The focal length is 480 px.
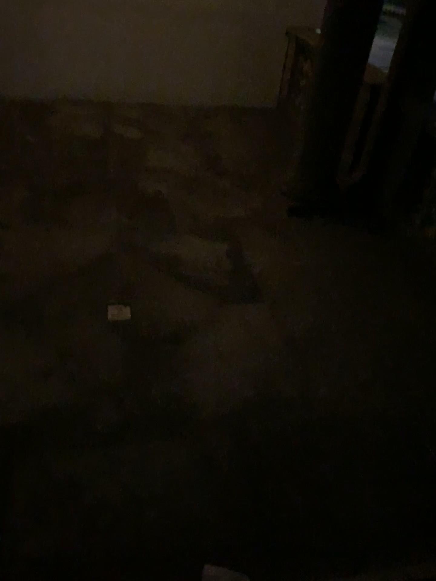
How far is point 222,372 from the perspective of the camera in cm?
269

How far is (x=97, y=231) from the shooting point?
3738mm

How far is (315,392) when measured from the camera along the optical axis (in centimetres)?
265

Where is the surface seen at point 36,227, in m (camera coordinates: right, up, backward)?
(-1.40, 0.44, -3.71)

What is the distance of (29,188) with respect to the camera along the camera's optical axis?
4188 mm

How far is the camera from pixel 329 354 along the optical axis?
2.90 meters

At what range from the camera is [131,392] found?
2512 mm

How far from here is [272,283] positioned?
341cm

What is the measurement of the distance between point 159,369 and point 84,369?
403 millimetres

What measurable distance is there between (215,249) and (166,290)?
0.65 meters

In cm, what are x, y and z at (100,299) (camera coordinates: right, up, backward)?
(-75, -10, -309)

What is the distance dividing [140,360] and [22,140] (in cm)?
333

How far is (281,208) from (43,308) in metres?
2.33

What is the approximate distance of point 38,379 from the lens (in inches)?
99.1

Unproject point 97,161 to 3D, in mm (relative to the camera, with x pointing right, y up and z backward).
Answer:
(-1179, 1216, -4738)

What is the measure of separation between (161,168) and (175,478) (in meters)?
3.35

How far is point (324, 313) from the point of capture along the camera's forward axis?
3205 mm
